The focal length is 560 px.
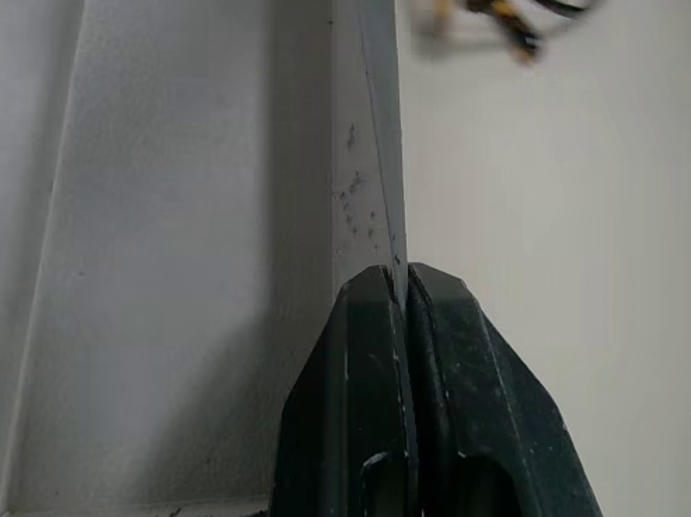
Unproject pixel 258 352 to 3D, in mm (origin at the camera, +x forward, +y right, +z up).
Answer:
(103, -16, -17)

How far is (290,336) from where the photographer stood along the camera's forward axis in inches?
4.17

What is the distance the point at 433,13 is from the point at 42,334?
12.1cm

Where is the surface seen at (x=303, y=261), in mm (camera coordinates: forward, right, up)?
(114, -9, 0)

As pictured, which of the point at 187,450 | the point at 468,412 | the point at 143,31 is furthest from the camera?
the point at 143,31

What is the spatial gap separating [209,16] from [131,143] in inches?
1.42

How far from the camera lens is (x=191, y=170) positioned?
117 mm

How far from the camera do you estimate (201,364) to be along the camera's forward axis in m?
0.100

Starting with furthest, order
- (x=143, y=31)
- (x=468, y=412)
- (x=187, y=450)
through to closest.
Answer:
(x=143, y=31) → (x=187, y=450) → (x=468, y=412)

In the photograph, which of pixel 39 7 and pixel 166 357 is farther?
pixel 39 7

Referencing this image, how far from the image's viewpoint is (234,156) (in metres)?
0.120

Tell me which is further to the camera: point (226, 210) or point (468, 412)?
point (226, 210)

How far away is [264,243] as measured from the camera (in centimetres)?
11.4

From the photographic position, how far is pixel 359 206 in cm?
10.3

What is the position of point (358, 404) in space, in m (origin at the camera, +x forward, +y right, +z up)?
(0.063, 0.001, -0.016)

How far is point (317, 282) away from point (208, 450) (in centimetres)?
3.8

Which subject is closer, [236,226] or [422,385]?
[422,385]

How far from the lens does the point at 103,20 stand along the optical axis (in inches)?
4.99

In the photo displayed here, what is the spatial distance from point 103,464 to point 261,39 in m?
0.095

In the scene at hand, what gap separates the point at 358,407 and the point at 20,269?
8.0cm

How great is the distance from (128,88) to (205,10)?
0.026m

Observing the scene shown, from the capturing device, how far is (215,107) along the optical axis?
123 millimetres

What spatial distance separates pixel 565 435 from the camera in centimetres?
6.2
